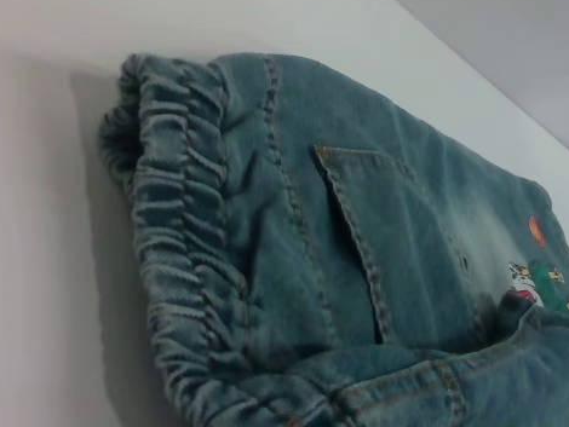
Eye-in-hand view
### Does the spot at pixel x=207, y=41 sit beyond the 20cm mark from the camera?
yep

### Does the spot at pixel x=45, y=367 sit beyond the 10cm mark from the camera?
yep

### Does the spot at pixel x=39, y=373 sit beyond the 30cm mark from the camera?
nope

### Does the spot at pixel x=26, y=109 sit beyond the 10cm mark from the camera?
yep

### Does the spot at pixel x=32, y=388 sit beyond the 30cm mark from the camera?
nope

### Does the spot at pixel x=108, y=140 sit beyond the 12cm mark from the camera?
yep

